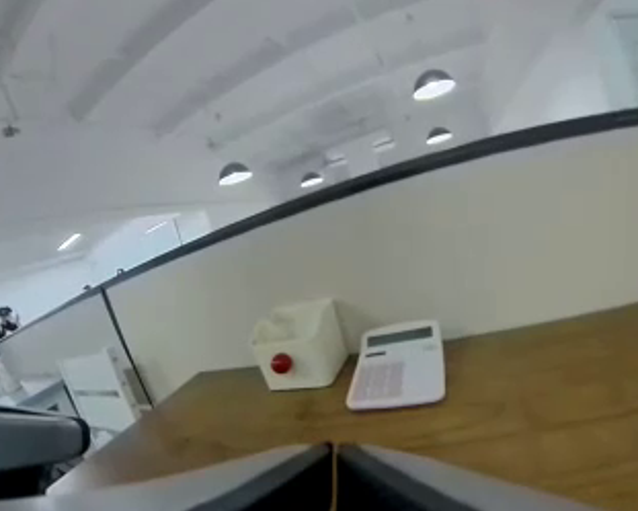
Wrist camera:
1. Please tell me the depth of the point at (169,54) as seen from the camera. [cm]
321.0 cm.
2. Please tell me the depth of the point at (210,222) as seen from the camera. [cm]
559.4 cm.
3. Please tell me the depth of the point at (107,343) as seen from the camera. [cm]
79.8 cm.
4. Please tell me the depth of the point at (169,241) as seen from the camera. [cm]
546.6 cm.
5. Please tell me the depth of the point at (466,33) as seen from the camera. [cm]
339.4 cm.
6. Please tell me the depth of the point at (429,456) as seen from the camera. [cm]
23.2 cm.
